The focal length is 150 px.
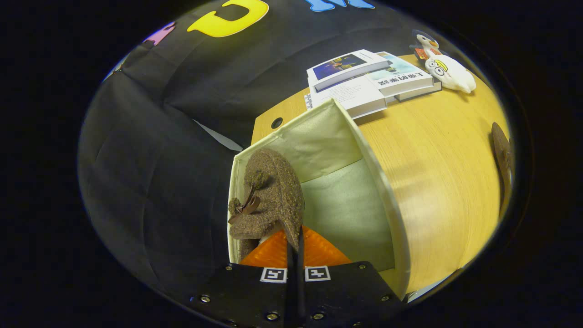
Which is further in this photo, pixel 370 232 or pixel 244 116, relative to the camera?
pixel 244 116

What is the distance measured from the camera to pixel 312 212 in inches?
11.48

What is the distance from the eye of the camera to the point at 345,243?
0.226 metres

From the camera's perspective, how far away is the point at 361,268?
0.061 meters

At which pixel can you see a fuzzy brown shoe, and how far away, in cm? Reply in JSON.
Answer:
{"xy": [268, 196], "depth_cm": 13.9}

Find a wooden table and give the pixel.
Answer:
[437,150]

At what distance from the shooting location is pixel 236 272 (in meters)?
0.060

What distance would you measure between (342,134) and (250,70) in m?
0.605

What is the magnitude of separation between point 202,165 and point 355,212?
2.648 feet

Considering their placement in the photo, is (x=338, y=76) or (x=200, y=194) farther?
(x=200, y=194)

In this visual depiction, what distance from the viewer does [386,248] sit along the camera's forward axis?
0.581ft

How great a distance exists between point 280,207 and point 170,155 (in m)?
0.778

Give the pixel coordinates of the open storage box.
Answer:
(382, 191)

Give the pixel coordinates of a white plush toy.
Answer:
[444,69]

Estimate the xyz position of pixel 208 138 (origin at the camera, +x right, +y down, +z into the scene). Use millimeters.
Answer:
(-542, -226, 804)

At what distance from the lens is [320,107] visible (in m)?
0.170

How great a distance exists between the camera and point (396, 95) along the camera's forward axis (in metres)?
0.246

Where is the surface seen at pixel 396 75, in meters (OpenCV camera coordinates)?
(0.241, -0.258, 0.219)

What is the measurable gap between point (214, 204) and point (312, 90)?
777mm

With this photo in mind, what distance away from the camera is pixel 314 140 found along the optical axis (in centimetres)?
22.1

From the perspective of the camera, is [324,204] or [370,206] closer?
[370,206]
